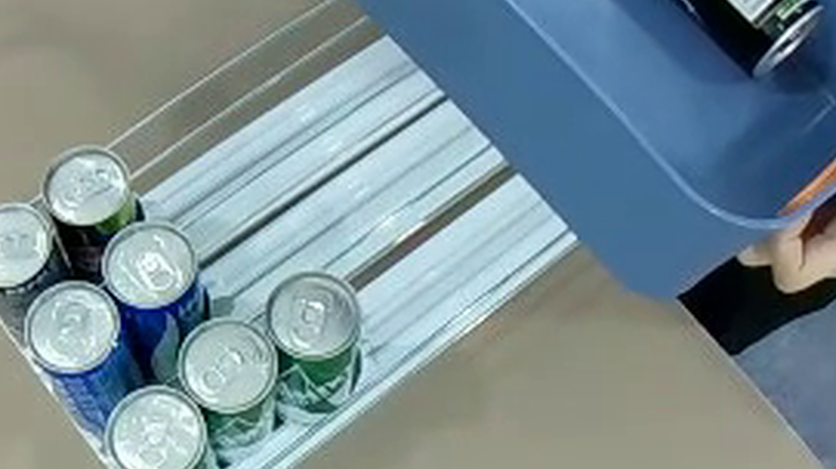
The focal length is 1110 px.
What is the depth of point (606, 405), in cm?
72.4
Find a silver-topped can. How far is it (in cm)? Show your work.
Pixel: (223, 356)
Opposite edges: (198, 402), (275, 364)
Size in pixels = √((275 − 198)² + (402 − 364)²) = 86 px
Physical size ≈ 4.5 cm
Depth = focal length × physical size ÷ size in pixels = 1110 × 4.5 ÷ 86 = 58.1 cm
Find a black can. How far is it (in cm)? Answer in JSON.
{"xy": [757, 13], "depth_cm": 48.9}
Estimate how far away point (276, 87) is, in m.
0.789
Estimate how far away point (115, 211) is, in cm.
62.2
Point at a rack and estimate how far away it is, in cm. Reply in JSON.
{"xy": [319, 155], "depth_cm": 76.8}
